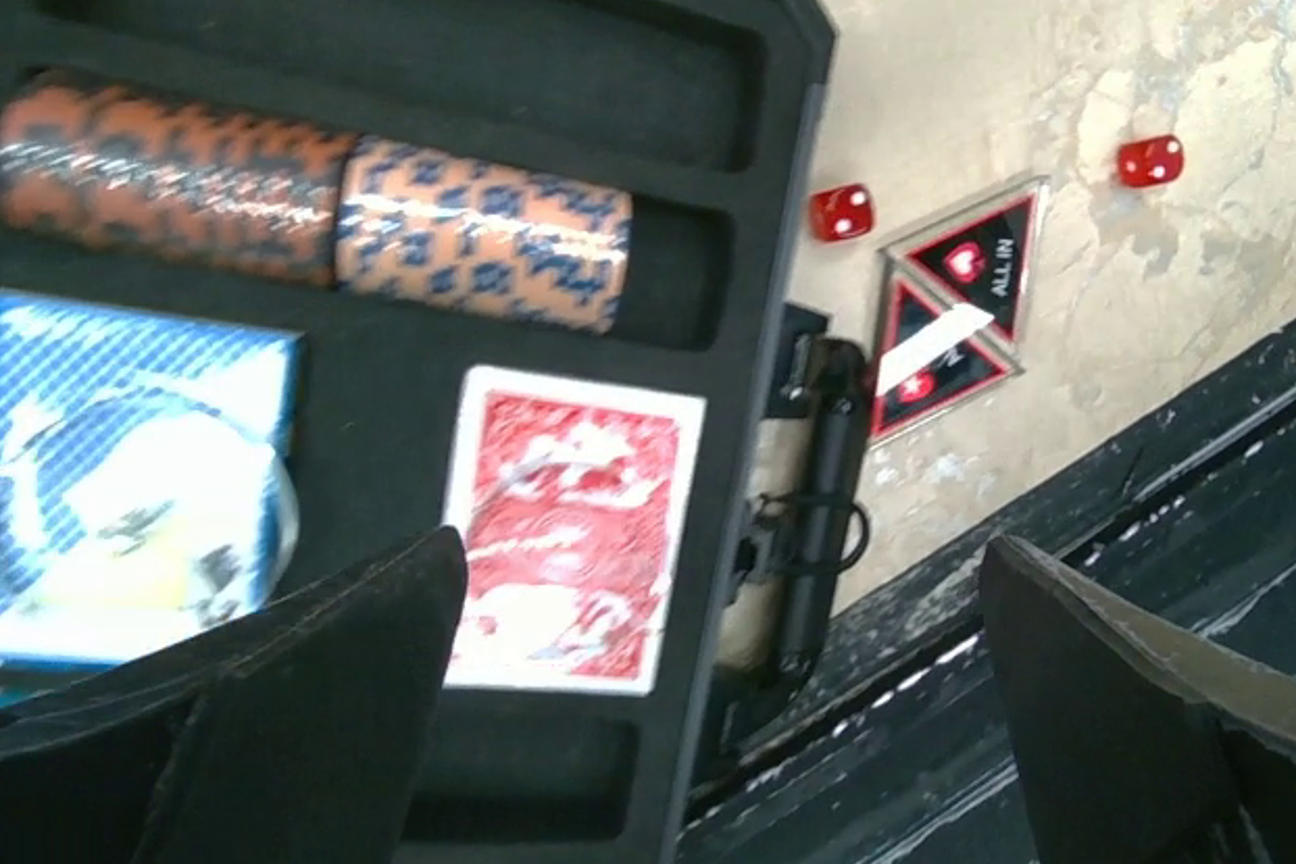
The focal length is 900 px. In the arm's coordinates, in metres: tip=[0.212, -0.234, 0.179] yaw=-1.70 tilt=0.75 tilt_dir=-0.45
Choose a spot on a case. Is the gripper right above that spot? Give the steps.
Case: pixel (492, 32)
Going straight down, the gripper lands at: (629, 439)
Gap right in the picture: about -0.034 m
Gap up in the picture: about 0.114 m
Picture right, in the arm's axes = (cos(yaw), sin(yaw)) = (cos(-1.70), sin(-1.70)) = (-0.129, -0.992)
Picture up, in the arm's axes = (-sin(yaw), cos(yaw)) = (0.992, -0.129)
Move = gap right * picture right + gap up * picture up = -0.034 * (-0.129, -0.992) + 0.114 * (0.992, -0.129) = (0.117, 0.019) m
New position = tip + move = (0.212, -0.234) + (0.117, 0.019) = (0.329, -0.215) m
Length of the move = sqrt(0.117^2 + 0.019^2) = 0.119 m
Lined up (within 0.02 m)? 0.119 >= 0.02, so no
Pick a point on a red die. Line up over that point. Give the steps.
Red die: pixel (1149, 159)
Going straight down, the gripper lands at: (629, 439)
Gap right in the picture: about 0.202 m
Gap up in the picture: about 0.091 m
Picture right, in the arm's axes = (cos(yaw), sin(yaw)) = (cos(-1.70), sin(-1.70)) = (-0.129, -0.992)
Picture up, in the arm's axes = (-sin(yaw), cos(yaw)) = (0.992, -0.129)
Move = gap right * picture right + gap up * picture up = 0.202 * (-0.129, -0.992) + 0.091 * (0.992, -0.129) = (0.064, -0.212) m
New position = tip + move = (0.212, -0.234) + (0.064, -0.212) = (0.276, -0.446) m
Length of the move = sqrt(0.064^2 + (-0.212)^2) = 0.221 m
Lined up already (within 0.02 m)? 0.221 >= 0.02, so no
